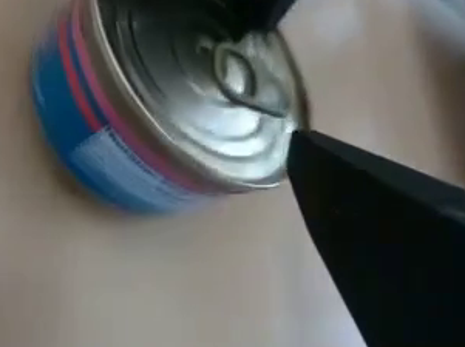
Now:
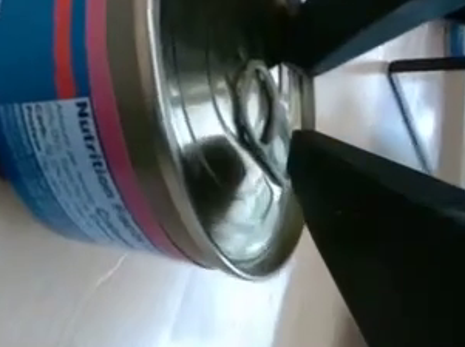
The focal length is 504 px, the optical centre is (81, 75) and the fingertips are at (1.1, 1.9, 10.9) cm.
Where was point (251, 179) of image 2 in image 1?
[252, 123]
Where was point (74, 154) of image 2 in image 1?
[122, 161]
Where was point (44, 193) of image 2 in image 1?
[120, 193]
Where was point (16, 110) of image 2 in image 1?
[78, 151]
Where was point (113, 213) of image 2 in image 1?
[163, 186]
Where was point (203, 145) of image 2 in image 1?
[201, 121]
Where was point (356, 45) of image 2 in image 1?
out of view
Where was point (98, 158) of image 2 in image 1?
[133, 157]
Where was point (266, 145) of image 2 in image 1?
[255, 97]
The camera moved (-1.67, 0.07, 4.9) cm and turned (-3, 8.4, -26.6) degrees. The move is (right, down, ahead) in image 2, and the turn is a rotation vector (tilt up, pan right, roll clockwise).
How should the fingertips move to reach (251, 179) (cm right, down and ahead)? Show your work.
Same point in image 1: (252, 123)
Lens distortion: small
Corrected for the turn = (252, 123) rotated by (3, -8.4, 26.6) degrees = (143, 148)
Parallax in x = 143 - 251 = -108 px
Pixels from centre = 143 - 81 = 62 px
Depth = (focal length * move right - pixels from centre * move ahead) / parallax = (504 * (-1.67) - 62 * 4.9) / (-108) = (-841.68 - 303.8) / (-108) = -1145.48 / (-108) = 10.6 cm
Right of the camera = (x - centre x) * depth / focal length = (251 - 81) * 10.6 / 504 = 3.6 cm
Down from the camera = (y - centre y) * depth / focal length = (179 - 75) * 10.6 / 504 = 2.2 cm
Offset = (right, down, depth) - fingertips = (3.6, 2.2, 10.6) - (1.1, 1.9, 10.9) = (2.5, 0.3, -0.3) cm
If I closed now, would that point be between the fingertips? maybe
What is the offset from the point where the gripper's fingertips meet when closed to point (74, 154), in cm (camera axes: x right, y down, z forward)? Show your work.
Same point in image 1: (122, 161)
Lens distortion: small
Corrected for the turn = (122, 161) rotated by (3, -8.4, 26.6) degrees = (14, 128)
Parallax in x = 14 - 74 = -60 px
Pixels from centre = 14 - 81 = -67 px
Depth = (focal length * move right - pixels from centre * move ahead) / parallax = (504 * (-1.67) - (-67) * 4.9) / (-60) = (-841.68 - (-328.3)) / (-60) = -513.38 / (-60) = 8.6 cm
Right of the camera = (x - centre x) * depth / focal length = (74 - 81) * 8.6 / 504 = -0.1 cm
Down from the camera = (y - centre y) * depth / focal length = (154 - 75) * 8.6 / 504 = 1.3 cm
Offset = (right, down, depth) - fingertips = (-0.1, 1.3, 8.6) - (1.1, 1.9, 10.9) = (-1.2, -0.6, -2.3) cm
If I closed now, would that point be between the fingertips? maybe
